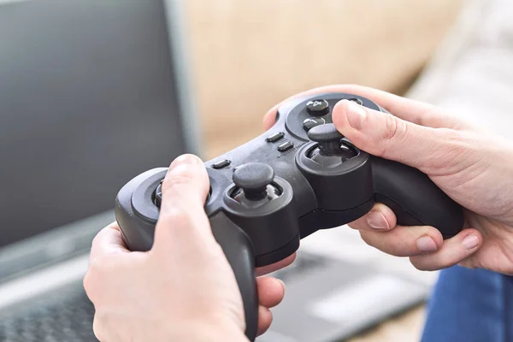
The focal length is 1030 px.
What would the rubber thumbstick cap at [253, 176] measure tip to tip?
My estimate is 18 millimeters.
Depth to the rubber thumbstick cap at [253, 176], please.
Approximately 449 millimeters.
So how far is the controller right grip at [415, 197] from the rubber thumbstick cap at [253, 176]?
Around 91 millimeters, point to point.
